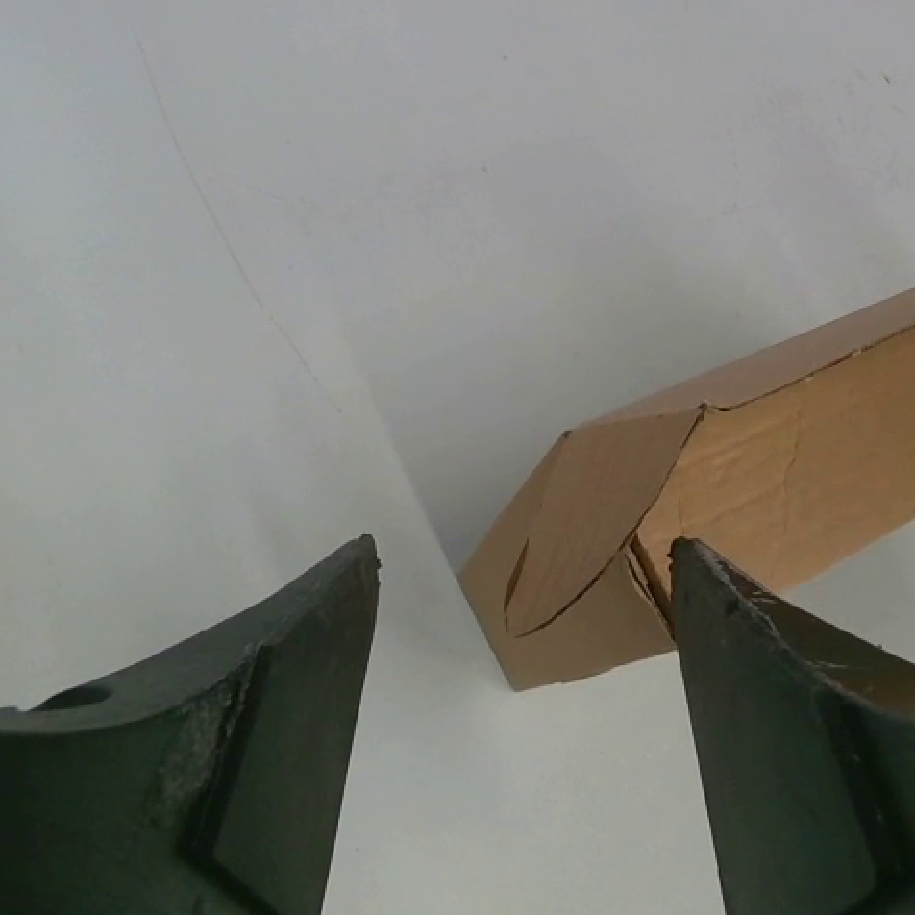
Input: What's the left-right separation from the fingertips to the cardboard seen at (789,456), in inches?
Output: Right 3.0 in
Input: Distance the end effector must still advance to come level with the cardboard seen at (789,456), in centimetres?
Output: 5.6 cm
